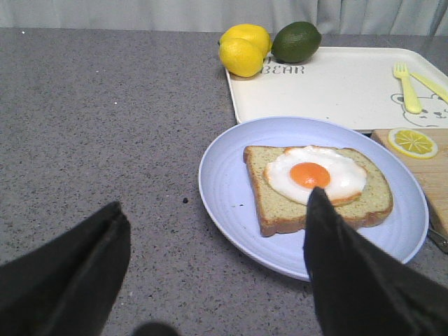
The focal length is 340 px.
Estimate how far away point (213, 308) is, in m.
0.276
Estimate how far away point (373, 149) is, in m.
0.403
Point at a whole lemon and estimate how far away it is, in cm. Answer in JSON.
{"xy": [240, 56], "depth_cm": 53.2}
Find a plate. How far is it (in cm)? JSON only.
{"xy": [346, 87], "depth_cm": 56.6}
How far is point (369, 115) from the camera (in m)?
0.505
